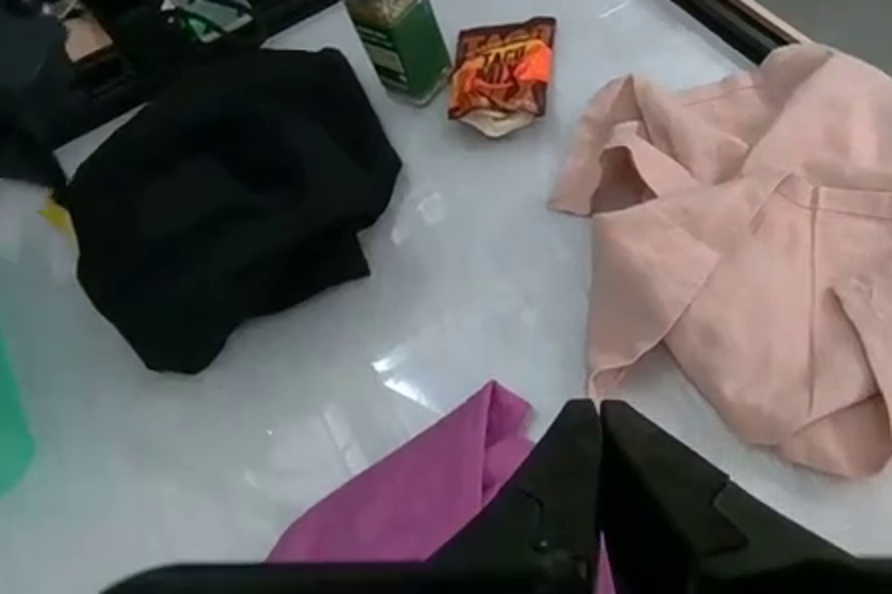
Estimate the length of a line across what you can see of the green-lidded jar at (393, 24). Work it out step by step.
Actual span ~ 5.2 cm
Endpoints: (360, 37), (431, 10)
Span in the image = sqrt((431 - 360)**2 + (37 - 10)**2) = 76 px
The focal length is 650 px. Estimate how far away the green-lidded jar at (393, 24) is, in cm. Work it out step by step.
Depth = focal length * actual span / span in the image = 650 * 5.2 / 76 = 44.5 cm
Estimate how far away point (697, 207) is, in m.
0.34
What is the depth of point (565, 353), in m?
0.37
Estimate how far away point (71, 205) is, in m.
0.39
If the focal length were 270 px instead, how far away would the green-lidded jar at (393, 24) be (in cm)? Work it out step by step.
Depth = focal length * actual span / span in the image = 270 * 5.2 / 76 = 18.5 cm
